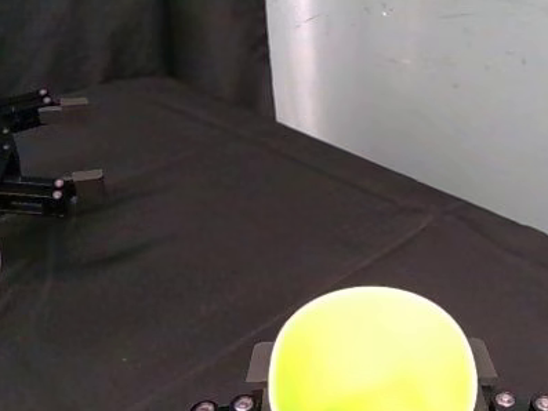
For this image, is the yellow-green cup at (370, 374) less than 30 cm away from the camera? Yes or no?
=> yes
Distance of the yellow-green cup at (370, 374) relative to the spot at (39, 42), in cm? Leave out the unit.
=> 74.0
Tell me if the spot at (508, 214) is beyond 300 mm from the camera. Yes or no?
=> yes
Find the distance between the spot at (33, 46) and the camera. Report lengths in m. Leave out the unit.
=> 0.777
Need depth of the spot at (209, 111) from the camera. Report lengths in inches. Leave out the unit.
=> 28.2
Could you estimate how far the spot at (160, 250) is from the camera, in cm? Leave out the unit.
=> 44.7
